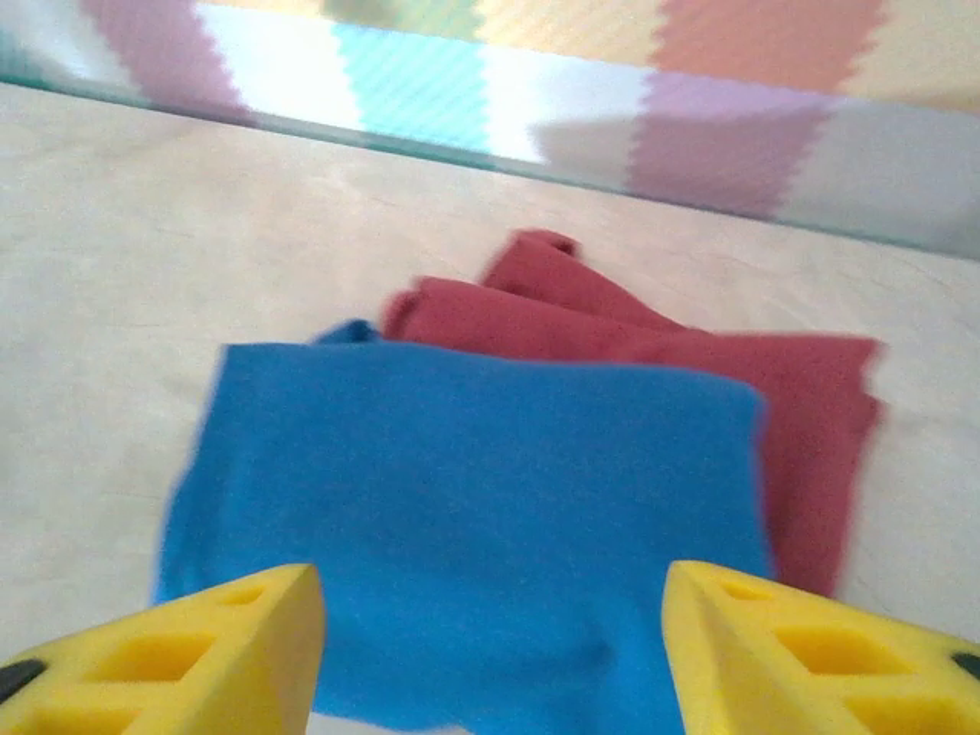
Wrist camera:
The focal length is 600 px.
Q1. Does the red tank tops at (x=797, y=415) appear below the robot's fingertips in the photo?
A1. no

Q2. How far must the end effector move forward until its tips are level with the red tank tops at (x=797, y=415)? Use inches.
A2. 5 inches

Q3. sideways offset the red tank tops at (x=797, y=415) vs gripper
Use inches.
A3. right: 4 inches

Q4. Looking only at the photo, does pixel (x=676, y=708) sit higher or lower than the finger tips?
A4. lower

